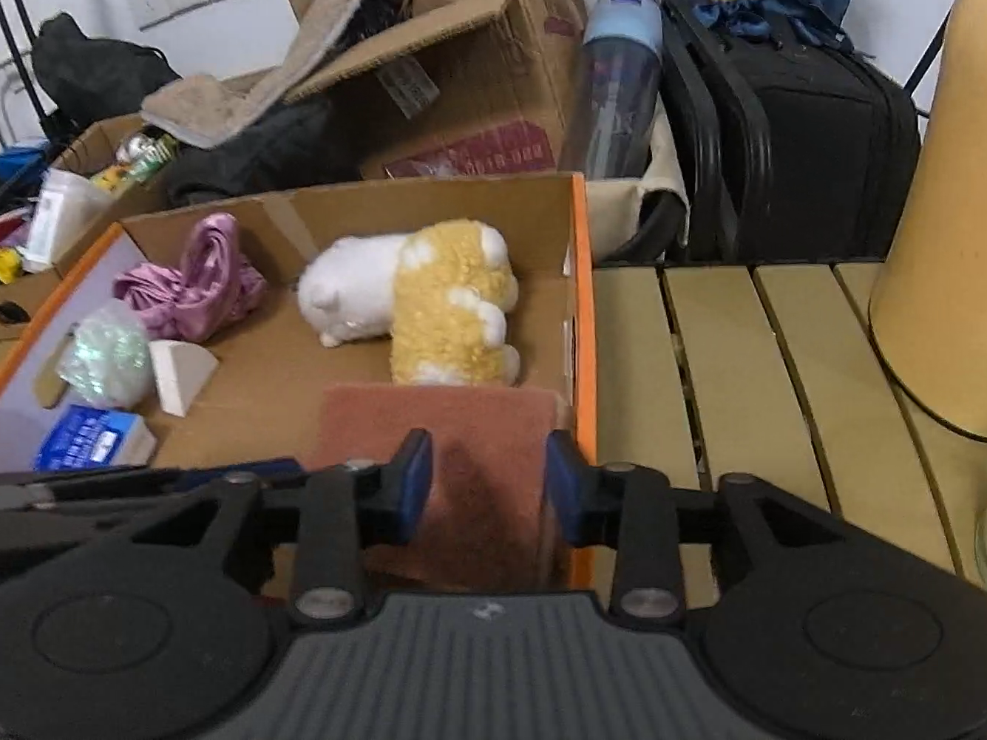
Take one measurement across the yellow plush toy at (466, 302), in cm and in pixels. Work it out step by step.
Real span ≈ 6.0 cm
Opposite edges: (394, 302), (516, 302)
Apparent span = 516 − 394 = 122 px
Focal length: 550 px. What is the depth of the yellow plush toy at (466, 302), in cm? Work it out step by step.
Distance = focal length × real span / apparent span = 550 × 6.0 / 122 = 27.0 cm
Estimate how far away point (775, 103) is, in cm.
42.8
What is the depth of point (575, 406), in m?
0.16
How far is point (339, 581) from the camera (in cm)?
6.1
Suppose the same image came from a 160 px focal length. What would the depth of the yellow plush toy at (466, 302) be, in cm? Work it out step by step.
Distance = focal length × real span / apparent span = 160 × 6.0 / 122 = 7.9 cm
